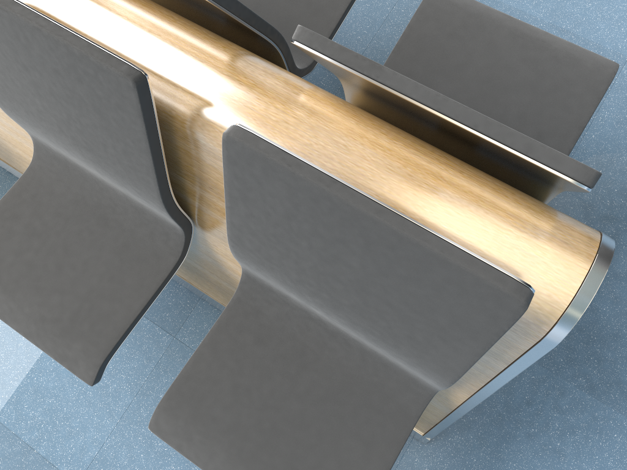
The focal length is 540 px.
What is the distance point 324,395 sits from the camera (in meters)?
1.18

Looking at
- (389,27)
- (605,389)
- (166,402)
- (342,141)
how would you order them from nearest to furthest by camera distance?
(342,141) → (166,402) → (605,389) → (389,27)

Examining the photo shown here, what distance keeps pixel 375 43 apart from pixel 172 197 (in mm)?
1025

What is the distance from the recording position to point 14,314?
1.29 m

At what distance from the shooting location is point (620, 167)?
5.31ft

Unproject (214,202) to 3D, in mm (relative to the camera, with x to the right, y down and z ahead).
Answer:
(-205, -67, 1128)

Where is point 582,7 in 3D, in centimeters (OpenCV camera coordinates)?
(87, -74, 176)

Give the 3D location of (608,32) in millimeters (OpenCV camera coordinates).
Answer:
(941, -645, 1730)

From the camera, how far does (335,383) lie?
1184 millimetres

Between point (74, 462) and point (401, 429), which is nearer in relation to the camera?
point (401, 429)

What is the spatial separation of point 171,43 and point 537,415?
1301mm

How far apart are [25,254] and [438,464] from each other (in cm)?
120

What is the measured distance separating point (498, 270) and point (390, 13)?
1.38 metres

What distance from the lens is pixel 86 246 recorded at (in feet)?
4.34

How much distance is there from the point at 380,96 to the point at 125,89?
451 millimetres

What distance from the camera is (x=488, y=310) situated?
741 mm

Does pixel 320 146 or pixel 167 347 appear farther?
pixel 167 347

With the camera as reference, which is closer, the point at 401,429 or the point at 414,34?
the point at 401,429

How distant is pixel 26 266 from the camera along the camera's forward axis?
1310 millimetres

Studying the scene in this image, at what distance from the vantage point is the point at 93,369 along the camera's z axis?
123 cm

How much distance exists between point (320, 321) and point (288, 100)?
19.3 inches

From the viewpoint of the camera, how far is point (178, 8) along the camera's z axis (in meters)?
1.31

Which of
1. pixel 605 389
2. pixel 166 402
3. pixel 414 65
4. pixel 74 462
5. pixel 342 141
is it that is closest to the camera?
pixel 342 141
